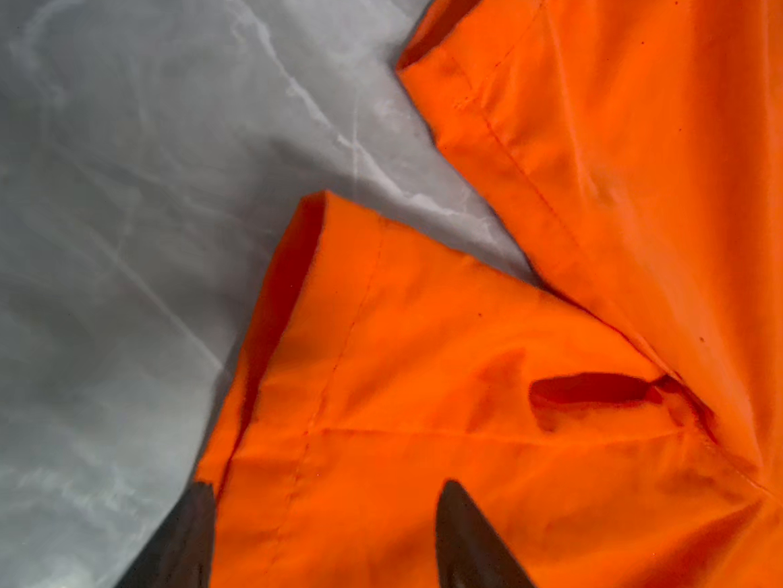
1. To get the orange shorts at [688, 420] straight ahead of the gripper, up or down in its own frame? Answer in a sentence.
In gripper coordinates, the vertical direction toward the orange shorts at [688, 420] is down.
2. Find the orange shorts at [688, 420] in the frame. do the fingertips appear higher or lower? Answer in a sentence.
In the frame, the fingertips appear lower than the orange shorts at [688, 420].
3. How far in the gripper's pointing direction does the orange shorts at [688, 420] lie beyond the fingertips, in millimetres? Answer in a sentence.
The along-axis distance from the fingertips to the orange shorts at [688, 420] works out to 80 mm.
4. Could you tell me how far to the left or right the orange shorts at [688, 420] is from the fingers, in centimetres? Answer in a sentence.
Seen from the wrist camera, the orange shorts at [688, 420] is offset from the fingertips by 15.8 cm to the right.
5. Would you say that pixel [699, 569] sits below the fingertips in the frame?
Yes.
